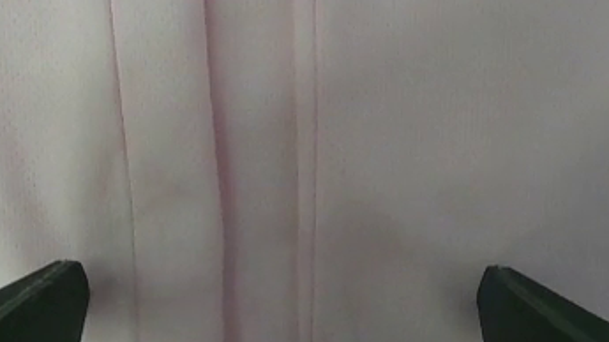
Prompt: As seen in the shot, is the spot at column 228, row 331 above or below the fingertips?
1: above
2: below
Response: 2

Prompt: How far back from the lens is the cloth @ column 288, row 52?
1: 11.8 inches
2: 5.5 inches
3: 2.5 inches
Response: 2

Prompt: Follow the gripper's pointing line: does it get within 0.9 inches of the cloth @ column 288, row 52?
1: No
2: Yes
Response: 1

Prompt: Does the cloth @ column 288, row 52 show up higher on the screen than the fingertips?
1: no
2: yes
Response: 2

